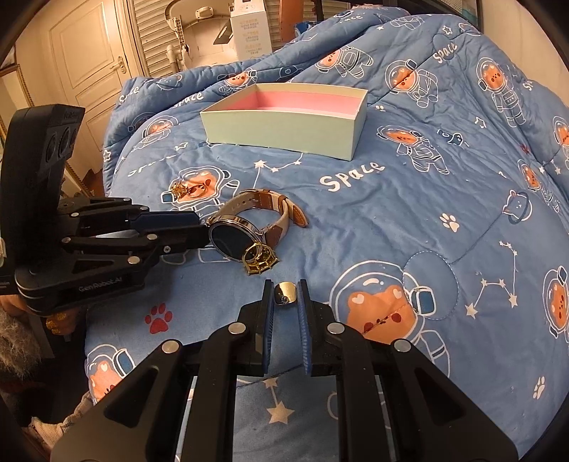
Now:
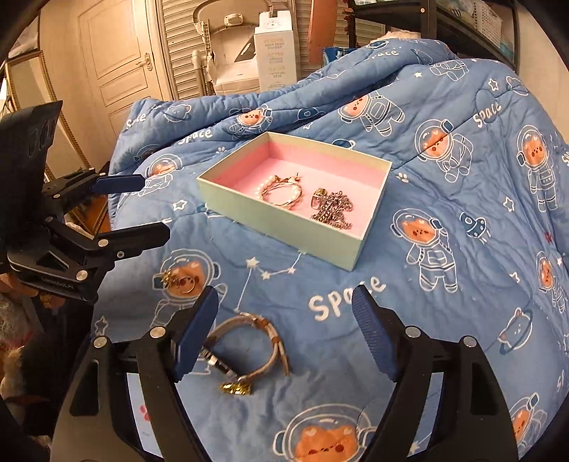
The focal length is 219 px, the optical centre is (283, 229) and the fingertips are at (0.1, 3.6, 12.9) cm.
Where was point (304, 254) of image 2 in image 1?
[306, 153]
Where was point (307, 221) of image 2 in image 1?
[305, 115]
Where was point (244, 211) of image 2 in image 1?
[246, 127]
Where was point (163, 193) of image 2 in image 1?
[164, 141]
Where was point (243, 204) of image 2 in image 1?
[245, 120]
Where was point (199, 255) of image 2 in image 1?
[208, 168]
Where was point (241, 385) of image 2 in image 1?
[266, 258]
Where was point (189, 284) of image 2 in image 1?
[200, 189]
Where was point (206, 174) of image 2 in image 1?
[209, 109]
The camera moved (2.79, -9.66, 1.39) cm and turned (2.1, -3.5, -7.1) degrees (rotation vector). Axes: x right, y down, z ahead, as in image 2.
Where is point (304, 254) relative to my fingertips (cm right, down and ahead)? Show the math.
Same point in image 1: (306, 153)
Lens distortion: small
With the camera's turn undone = (306, 153) rotated by (-2.1, 3.5, 7.1) degrees = (328, 165)
Shift in y = 165 - 254 = -89 px
Pixels from centre = 165 - 229 = -64 px
Depth = (focal length * move down - pixels from centre * move ahead) / shift = (219 * (-9.66) - (-64) * 1.39) / (-89) = (-2115.54 - (-88.96)) / (-89) = -2026.58 / (-89) = 22.8 cm
Right of the camera = (x - centre x) * depth / focal length = (304 - 283) * 22.8 / 219 = 2.2 cm
Down from the camera = (y - centre y) * depth / focal length = (254 - 229) * 22.8 / 219 = 2.6 cm
From the fingertips = (right, down, depth) - fingertips = (2.2, 2.6, 22.8) - (0.1, 3.6, 12.9) = (2.1, -1.0, 9.9) cm
Between the fingers? no
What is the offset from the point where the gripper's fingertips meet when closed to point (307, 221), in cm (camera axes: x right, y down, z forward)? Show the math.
Same point in image 1: (305, 115)
Lens distortion: too large to triangulate
Depth: about 18.8 cm
Right of the camera = (x - centre x) * depth / focal length = (307 - 283) * 18.8 / 219 = 2.1 cm
Down from the camera = (y - centre y) * depth / focal length = (221 - 229) * 18.8 / 219 = -0.7 cm
From the fingertips = (right, down, depth) - fingertips = (2.1, -0.7, 18.8) - (0.1, 3.6, 12.9) = (2.0, -4.3, 5.9) cm
Between the fingers? no
